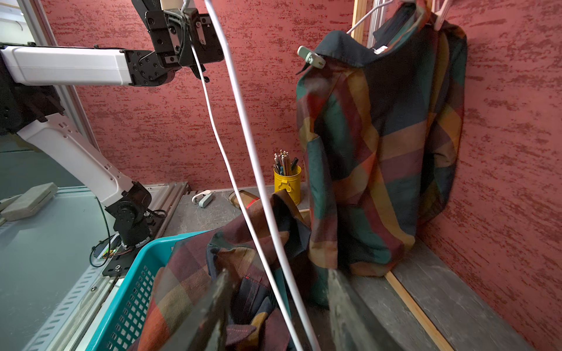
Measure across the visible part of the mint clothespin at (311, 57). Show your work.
True size ≈ 5.2 cm
Endpoints: (297, 49), (324, 66)
Apparent size = √((324 − 297)² + (66 − 49)²) = 32 px
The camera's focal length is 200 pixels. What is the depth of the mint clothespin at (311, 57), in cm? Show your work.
Distance from the camera = focal length × true size / apparent size = 200 × 5.2 / 32 = 32.5 cm
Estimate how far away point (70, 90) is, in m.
0.621
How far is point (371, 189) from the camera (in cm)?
45.3
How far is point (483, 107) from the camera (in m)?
0.382
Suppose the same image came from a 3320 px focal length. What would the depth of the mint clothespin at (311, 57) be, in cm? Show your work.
Distance from the camera = focal length × true size / apparent size = 3320 × 5.2 / 32 = 539.5 cm
